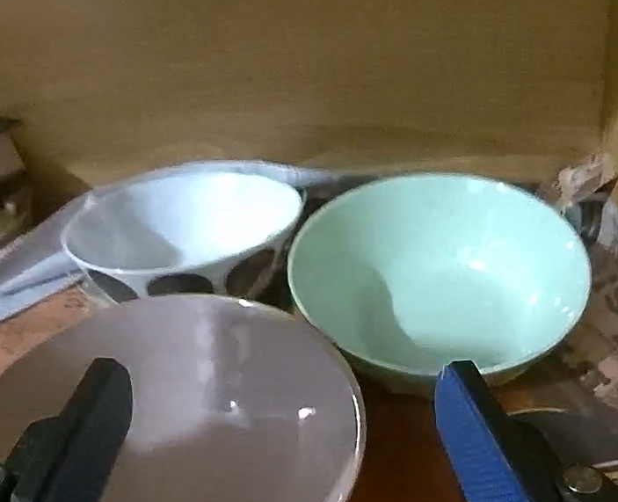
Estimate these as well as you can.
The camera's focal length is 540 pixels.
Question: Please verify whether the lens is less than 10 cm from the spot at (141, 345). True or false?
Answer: False.

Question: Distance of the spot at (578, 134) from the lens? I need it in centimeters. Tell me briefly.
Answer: About 32.8 cm from the camera.

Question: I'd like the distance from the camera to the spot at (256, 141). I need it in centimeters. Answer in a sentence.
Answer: The camera is 36.3 cm from the spot at (256, 141).

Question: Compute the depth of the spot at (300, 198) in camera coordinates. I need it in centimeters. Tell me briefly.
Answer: Roughly 32.4 cm from the viewpoint.

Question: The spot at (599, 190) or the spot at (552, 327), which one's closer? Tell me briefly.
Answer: Looks like the spot at (552, 327).

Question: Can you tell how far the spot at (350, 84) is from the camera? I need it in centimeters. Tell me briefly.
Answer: Looks like 33.3 cm.

